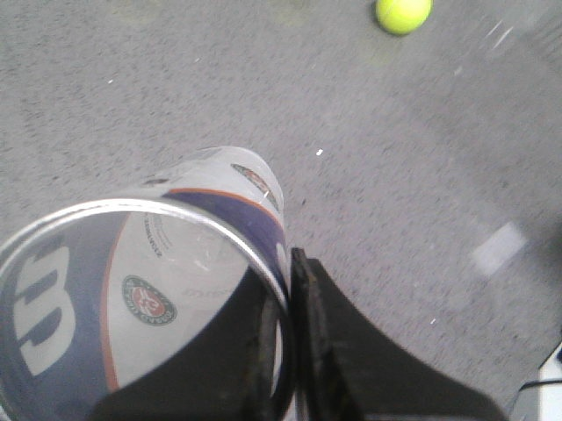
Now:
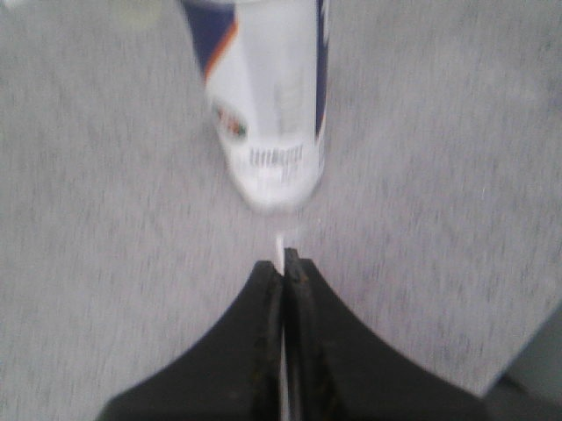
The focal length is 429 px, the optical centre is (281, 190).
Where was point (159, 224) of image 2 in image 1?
hidden
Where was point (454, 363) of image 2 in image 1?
out of view
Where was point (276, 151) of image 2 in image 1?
hidden
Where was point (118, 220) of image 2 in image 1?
hidden
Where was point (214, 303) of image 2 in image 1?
hidden
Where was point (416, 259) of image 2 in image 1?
hidden
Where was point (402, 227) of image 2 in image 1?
hidden
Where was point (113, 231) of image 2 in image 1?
hidden
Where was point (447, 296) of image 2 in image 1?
hidden
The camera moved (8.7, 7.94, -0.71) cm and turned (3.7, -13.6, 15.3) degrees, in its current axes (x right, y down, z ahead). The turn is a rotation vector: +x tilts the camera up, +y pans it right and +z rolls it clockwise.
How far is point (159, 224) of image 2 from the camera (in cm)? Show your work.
Match in image 1: hidden, so can't triangulate
Depth by eye: about 34.9 cm
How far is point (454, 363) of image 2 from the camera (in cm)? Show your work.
Match in image 1: out of view, so can't triangulate
Depth by eye: about 27.9 cm
